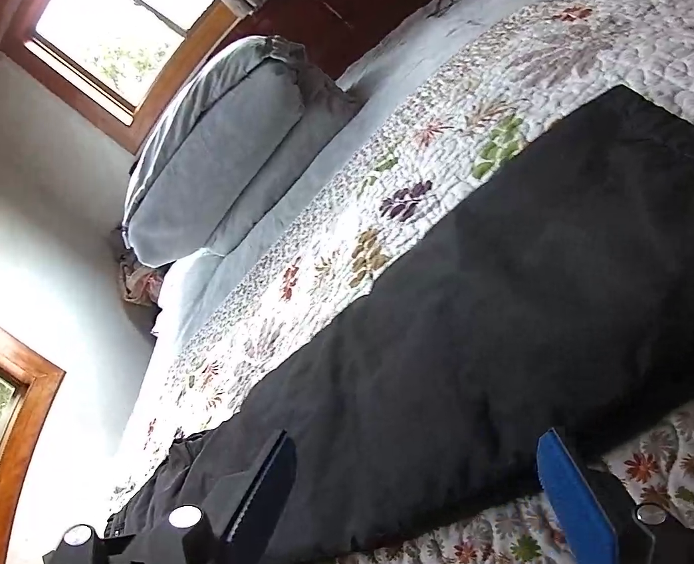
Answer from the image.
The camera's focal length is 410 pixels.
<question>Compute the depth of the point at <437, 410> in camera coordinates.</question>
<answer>7.8 inches</answer>
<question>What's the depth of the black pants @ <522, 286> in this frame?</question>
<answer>7.4 inches</answer>
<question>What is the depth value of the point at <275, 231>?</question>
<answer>37.8 inches</answer>
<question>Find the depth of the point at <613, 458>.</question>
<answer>5.6 inches</answer>
